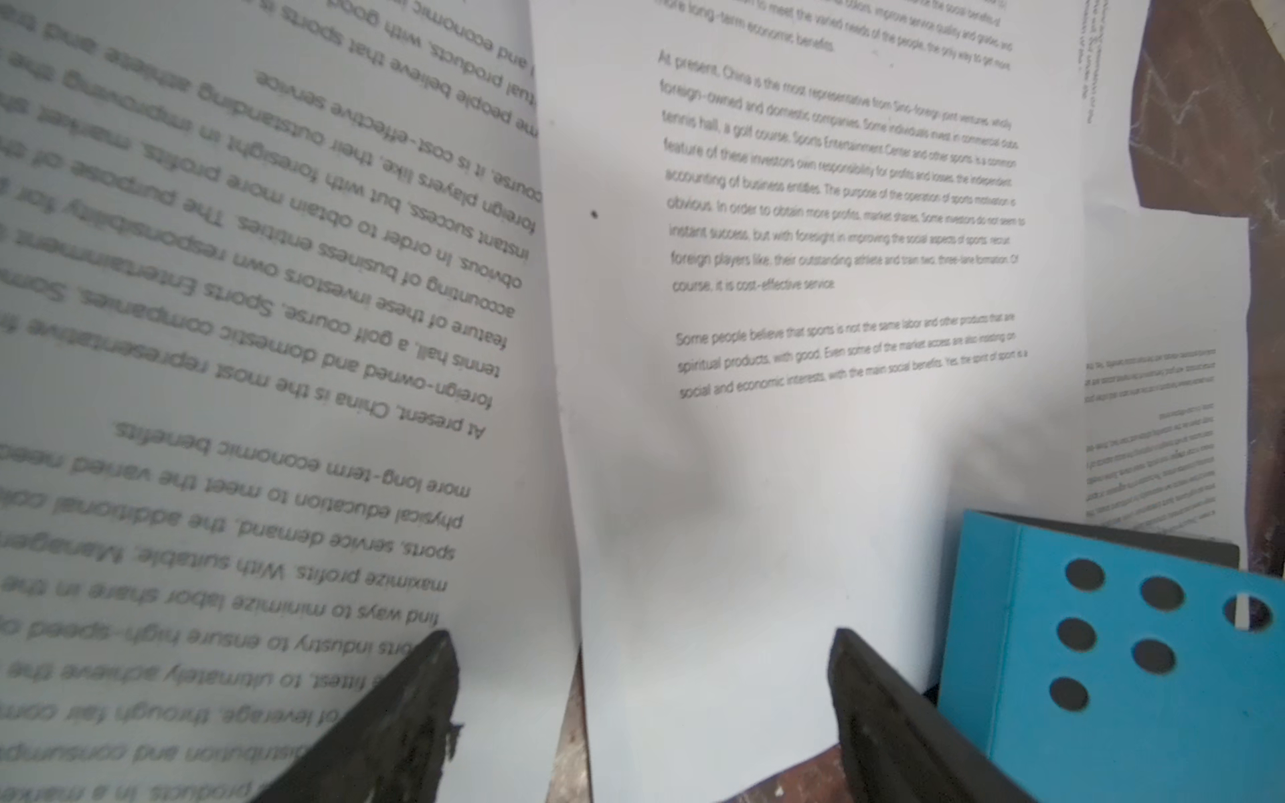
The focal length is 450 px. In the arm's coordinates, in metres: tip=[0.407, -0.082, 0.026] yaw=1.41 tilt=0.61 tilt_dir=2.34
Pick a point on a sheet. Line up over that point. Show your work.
Sheet: pixel (283, 475)
Going straight down, the gripper lands at: (613, 631)
Offset right in the image ≈ -0.063 m
Offset up in the image ≈ 0.039 m
Image right, in the arm's axes = (cos(yaw), sin(yaw)) = (cos(1.41), sin(1.41)) = (0.160, 0.987)
Image up, in the arm's axes = (-sin(yaw), cos(yaw)) = (-0.987, 0.160)
Move = offset right * image right + offset up * image up = -0.063 * (0.160, 0.987) + 0.039 * (-0.987, 0.160) = (-0.049, -0.056) m
New position = tip + move = (0.407, -0.082) + (-0.049, -0.056) = (0.358, -0.138) m
Length of the move = sqrt((-0.049)^2 + (-0.056)^2) = 0.074 m
Already lined up (within 0.02 m)? 0.074 >= 0.02, so no
